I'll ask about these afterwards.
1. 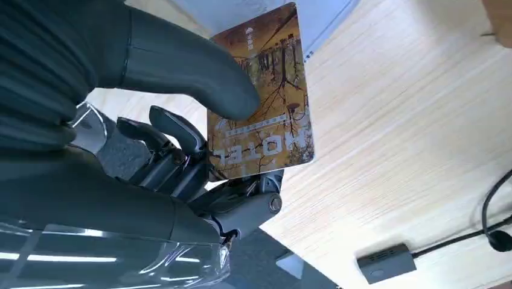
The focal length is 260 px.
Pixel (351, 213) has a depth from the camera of 13 in.
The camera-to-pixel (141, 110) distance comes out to 9 in.
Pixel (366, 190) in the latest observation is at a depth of 12 in.
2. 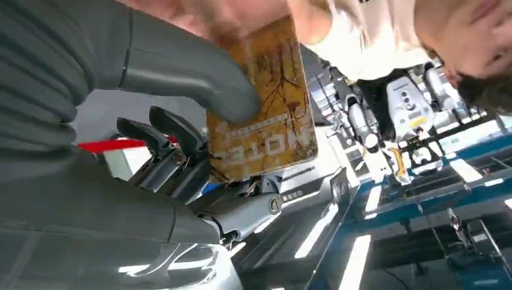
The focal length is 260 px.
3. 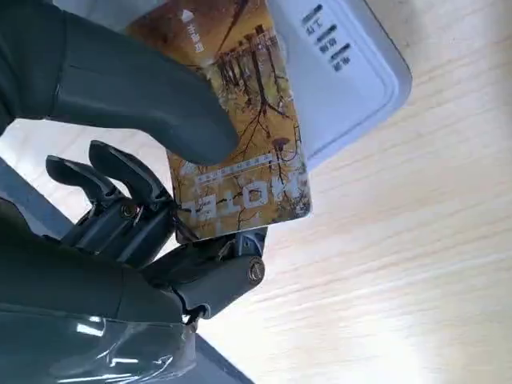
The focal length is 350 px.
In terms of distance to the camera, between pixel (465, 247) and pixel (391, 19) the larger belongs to pixel (465, 247).
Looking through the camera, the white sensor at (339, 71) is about 5 in away.
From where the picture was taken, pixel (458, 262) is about 8 in away.
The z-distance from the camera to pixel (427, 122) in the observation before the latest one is 66 in.
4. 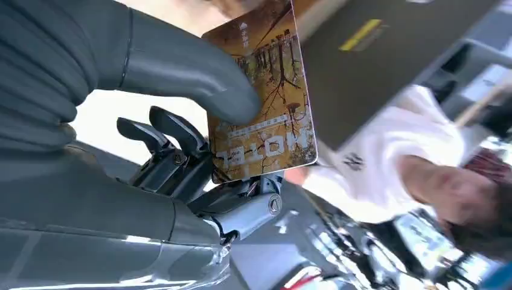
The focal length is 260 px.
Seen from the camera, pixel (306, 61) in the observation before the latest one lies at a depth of 5 in.
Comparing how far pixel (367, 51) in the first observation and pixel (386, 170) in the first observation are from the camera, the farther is pixel (386, 170) in the first observation.
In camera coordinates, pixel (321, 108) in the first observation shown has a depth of 9 in.
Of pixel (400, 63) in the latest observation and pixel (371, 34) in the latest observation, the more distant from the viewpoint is pixel (371, 34) in the latest observation.
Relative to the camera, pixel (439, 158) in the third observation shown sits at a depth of 7 in.
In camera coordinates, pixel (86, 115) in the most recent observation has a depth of 15 in.
